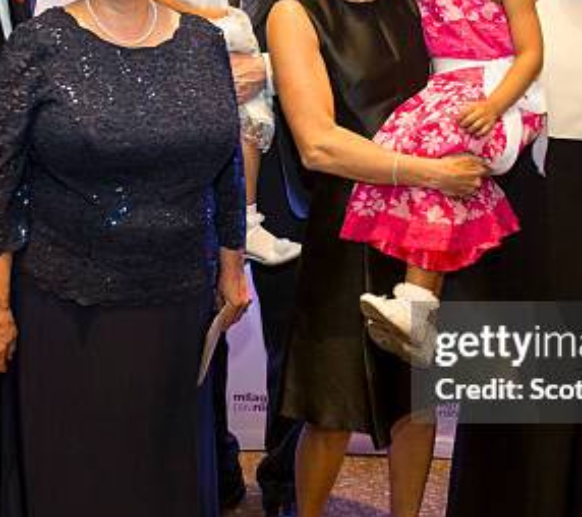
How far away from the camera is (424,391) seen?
251cm

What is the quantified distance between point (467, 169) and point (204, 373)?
72 cm

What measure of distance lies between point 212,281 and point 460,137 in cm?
62

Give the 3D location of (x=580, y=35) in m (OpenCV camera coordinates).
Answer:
(0.67, -0.51, 2.39)

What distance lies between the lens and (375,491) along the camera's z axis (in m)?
3.41

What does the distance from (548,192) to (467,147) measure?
1.01 feet

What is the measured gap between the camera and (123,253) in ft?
6.89

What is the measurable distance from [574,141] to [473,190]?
0.33 meters

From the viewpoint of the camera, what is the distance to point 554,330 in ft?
8.33

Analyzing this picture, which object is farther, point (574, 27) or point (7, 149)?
point (574, 27)

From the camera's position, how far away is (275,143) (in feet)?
9.18

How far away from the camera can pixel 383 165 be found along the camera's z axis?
2207 millimetres

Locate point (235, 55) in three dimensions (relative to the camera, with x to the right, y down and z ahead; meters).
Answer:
(-0.14, -0.50, 2.59)

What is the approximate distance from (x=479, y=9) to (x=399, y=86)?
0.25m

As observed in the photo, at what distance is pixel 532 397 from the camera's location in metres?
2.62

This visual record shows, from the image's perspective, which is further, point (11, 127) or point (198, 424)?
point (198, 424)

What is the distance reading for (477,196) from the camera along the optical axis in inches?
90.9

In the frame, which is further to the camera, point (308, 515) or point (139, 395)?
point (308, 515)

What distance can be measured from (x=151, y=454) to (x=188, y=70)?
0.81m

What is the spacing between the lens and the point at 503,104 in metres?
2.25

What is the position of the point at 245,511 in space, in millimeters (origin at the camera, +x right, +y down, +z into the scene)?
(-139, 765, 3265)
